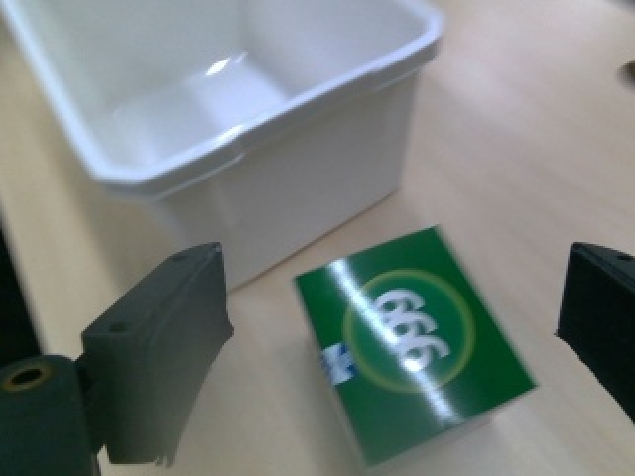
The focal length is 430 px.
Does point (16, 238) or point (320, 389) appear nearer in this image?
point (320, 389)

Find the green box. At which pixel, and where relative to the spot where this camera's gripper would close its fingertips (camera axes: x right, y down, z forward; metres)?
(415, 344), offset (0.022, 0.038, 0.065)

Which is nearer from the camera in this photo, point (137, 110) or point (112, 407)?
point (112, 407)

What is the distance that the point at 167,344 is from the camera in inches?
2.88

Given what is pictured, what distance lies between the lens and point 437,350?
0.17 metres

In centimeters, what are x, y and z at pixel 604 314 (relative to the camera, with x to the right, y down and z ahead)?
(5.6, 1.5, 8.0)

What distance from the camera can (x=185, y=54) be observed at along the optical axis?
37.3 centimetres

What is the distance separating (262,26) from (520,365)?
1.077ft

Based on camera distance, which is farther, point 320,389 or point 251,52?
point 251,52

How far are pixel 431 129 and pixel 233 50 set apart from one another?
0.19 metres

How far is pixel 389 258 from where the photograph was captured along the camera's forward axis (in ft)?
0.65

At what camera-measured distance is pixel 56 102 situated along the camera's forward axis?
19.5 cm

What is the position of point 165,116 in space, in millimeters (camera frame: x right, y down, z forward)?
(-125, -101, 369)

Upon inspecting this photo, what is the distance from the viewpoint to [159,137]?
0.36m

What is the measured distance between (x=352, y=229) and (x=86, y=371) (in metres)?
0.24

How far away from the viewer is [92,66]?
1.119ft

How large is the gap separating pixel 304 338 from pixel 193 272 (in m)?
0.18

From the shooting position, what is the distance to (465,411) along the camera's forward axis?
0.16 meters
